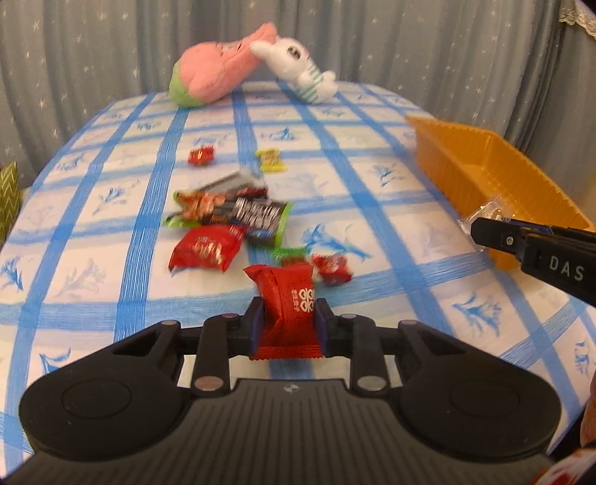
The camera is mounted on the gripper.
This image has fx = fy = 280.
* **depth to the spot at (307, 364):** 7 inches
* **estimated depth of the spot at (79, 295):** 7 inches
* **farther of the spot at (513, 325) and the spot at (354, 196):** the spot at (354, 196)
* **the spot at (221, 297) depth:** 8 inches
* **distance the spot at (221, 297) to the spot at (441, 307):** 7 inches
* **the spot at (441, 307) depth from viewpoint:** 8 inches
* **the spot at (490, 41) range from camera:** 26 inches
